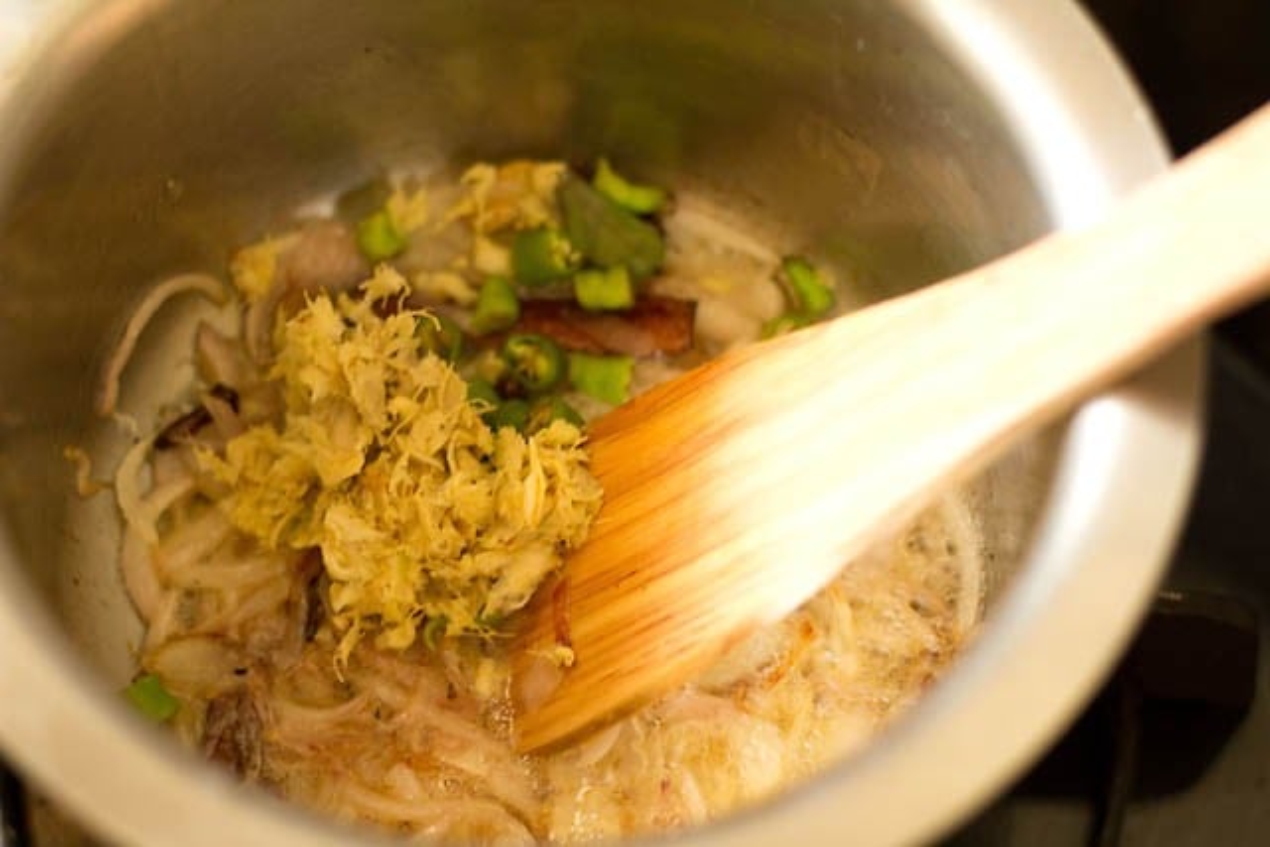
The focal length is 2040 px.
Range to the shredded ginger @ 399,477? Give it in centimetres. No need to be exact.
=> Approximately 32 cm.
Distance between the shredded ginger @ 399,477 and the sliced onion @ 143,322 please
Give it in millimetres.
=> I'd say 53 mm.
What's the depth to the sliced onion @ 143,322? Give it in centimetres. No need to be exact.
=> Looks like 33 cm.
